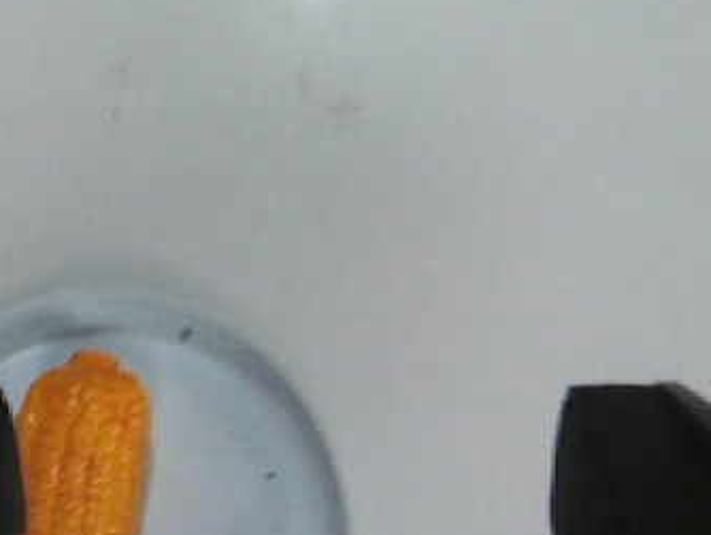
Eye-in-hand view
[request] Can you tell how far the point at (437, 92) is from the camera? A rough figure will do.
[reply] Relative to the camera, the point at (437, 92) sits at a depth of 41 centimeters.
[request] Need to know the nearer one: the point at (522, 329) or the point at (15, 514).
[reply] Between the point at (15, 514) and the point at (522, 329), the nearer to the camera turns out to be the point at (15, 514).
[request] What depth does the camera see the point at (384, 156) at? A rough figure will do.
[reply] The point at (384, 156) has a depth from the camera of 41 centimeters.
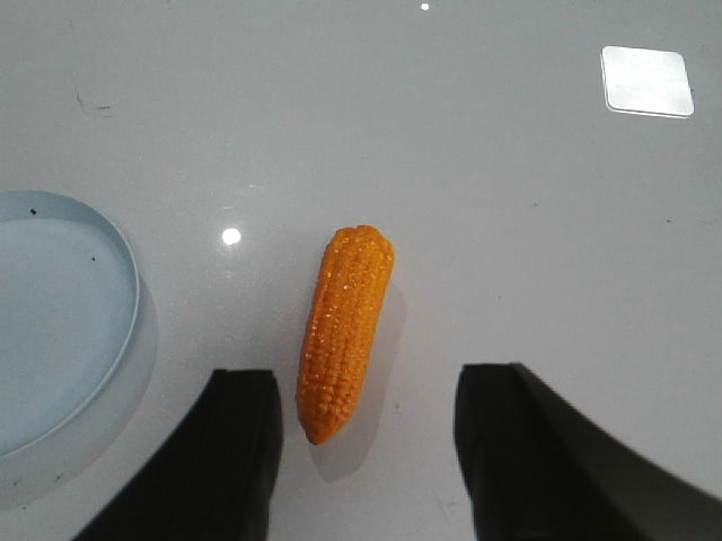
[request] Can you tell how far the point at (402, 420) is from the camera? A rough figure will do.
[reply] Relative to the camera, the point at (402, 420) sits at a depth of 34 centimeters.
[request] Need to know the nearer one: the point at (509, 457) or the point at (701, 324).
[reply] Between the point at (701, 324) and the point at (509, 457), the nearer to the camera turns out to be the point at (509, 457).
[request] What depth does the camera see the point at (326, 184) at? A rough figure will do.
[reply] The point at (326, 184) has a depth from the camera of 42 centimeters.
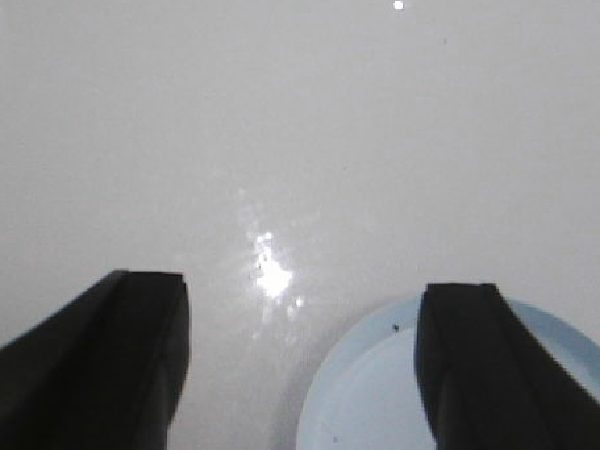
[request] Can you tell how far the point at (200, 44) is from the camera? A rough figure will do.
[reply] Relative to the camera, the point at (200, 44) sits at a depth of 54 centimeters.
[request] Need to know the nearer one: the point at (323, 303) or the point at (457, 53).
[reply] Between the point at (457, 53) and the point at (323, 303), the nearer to the camera turns out to be the point at (323, 303).
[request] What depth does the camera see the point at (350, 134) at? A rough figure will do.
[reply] The point at (350, 134) has a depth from the camera of 48 centimeters.
